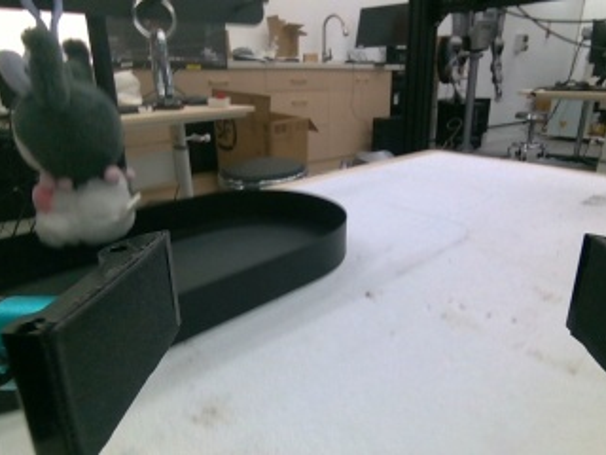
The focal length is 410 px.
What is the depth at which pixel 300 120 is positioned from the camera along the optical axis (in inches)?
94.28

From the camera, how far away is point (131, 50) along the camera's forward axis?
1717 millimetres

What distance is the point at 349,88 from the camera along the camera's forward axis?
3.384 metres

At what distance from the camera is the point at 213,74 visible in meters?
2.665

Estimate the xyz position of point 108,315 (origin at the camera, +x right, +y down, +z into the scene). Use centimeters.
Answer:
(-3.2, 1.5, 7.0)

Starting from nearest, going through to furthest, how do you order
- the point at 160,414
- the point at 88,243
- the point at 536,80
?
the point at 160,414, the point at 88,243, the point at 536,80

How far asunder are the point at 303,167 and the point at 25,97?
129.3 centimetres

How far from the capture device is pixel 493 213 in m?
0.410

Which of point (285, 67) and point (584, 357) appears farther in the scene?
point (285, 67)

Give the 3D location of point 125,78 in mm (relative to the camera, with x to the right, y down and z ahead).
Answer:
(-704, -595, 1689)

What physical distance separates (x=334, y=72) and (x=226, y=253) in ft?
10.426

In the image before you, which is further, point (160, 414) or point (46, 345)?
point (160, 414)

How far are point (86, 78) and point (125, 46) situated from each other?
1.662 m

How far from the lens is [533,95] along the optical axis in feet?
6.385

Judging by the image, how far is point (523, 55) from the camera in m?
4.566

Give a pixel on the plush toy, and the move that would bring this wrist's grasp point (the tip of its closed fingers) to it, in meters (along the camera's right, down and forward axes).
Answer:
(71, 137), offset (-0.149, -0.059, 0.130)

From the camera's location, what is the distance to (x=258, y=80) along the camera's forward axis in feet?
9.400

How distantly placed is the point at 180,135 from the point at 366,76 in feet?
6.681
